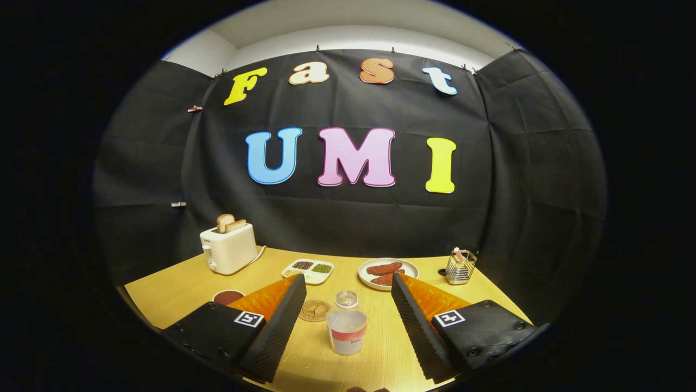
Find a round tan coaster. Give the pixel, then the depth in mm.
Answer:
(314,310), 338 mm

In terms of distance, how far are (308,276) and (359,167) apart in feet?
1.774

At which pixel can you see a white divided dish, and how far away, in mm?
(309, 270), 538 mm

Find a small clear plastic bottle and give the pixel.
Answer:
(347, 329)

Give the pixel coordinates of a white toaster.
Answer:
(229,249)

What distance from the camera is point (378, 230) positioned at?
0.789 meters

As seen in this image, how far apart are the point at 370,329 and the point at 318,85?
113.6 cm

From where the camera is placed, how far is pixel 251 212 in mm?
812

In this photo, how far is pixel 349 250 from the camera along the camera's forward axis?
80.5cm

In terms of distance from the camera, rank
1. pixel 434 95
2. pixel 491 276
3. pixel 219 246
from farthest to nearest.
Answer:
pixel 434 95
pixel 491 276
pixel 219 246

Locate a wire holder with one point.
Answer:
(460, 267)

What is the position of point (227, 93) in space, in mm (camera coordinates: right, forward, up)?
(-865, 746, 867)

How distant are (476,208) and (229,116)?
1.534 metres

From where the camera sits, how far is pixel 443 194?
0.758 meters

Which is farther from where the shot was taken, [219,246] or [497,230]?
[497,230]

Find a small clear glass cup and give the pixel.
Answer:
(346, 299)

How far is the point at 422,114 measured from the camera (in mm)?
728

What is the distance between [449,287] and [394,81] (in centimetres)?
107.4

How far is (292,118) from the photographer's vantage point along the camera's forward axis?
75.6cm

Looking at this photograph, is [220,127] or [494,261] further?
[220,127]

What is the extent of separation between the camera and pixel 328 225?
79.8cm

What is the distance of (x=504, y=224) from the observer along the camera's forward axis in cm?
63.8

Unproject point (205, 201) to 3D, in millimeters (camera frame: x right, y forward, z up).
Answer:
(-913, 825, 10)
